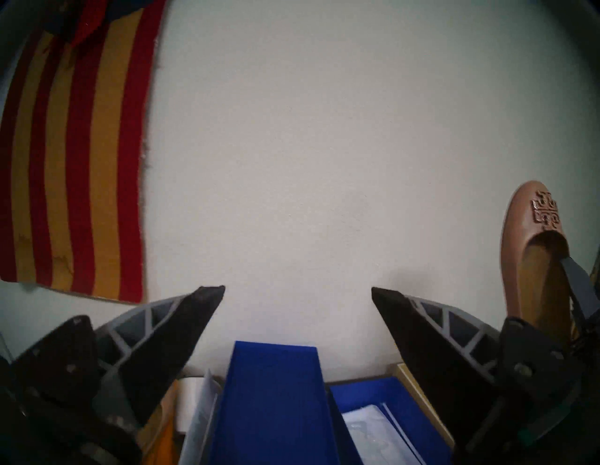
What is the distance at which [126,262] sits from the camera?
0.357 metres

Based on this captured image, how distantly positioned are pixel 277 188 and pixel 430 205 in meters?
0.305

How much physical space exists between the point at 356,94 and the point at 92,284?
1.834 feet

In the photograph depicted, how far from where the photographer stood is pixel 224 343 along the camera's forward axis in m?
0.448

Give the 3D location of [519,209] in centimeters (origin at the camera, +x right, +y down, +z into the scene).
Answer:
(22.5, -2.3, 19.6)

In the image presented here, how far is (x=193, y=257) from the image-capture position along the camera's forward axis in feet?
1.265

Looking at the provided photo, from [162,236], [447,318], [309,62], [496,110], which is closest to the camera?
[447,318]

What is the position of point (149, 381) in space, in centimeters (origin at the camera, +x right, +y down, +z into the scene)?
(-4.6, 4.7, 6.1)

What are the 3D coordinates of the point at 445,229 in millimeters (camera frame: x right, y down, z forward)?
(313, -3, 462)

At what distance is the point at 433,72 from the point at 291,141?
0.294 m

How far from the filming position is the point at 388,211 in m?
0.425

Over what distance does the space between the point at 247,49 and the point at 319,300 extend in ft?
1.486

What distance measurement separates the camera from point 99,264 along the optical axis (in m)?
0.350

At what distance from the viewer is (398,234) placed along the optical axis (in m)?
0.443

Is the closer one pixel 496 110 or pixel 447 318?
pixel 447 318

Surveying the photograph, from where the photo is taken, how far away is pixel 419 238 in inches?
17.95

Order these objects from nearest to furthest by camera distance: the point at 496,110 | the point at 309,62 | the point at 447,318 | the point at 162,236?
the point at 447,318
the point at 309,62
the point at 162,236
the point at 496,110

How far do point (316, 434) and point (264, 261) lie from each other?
0.973 feet

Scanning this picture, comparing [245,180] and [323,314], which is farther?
[323,314]

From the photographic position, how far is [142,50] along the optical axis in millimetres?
267

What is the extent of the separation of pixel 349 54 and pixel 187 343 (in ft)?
1.398

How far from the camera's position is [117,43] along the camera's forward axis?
0.834 ft

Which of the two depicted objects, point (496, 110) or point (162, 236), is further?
point (496, 110)
